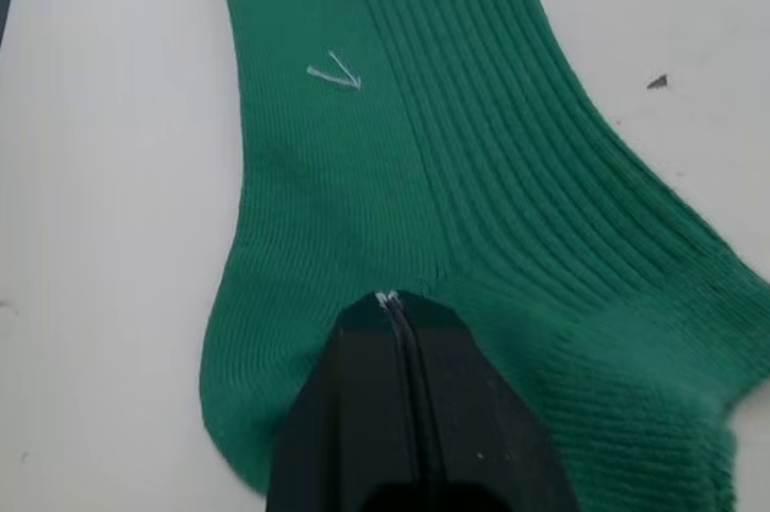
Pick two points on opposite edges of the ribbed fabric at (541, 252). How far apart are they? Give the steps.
Real size ≈ 9.2 cm
Opposite edges: (233, 243), (739, 259)
Apparent size = √((739 − 233)² + (259 − 243)²) = 506 px
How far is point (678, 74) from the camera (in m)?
0.135
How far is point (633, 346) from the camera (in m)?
0.088
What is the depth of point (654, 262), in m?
0.100
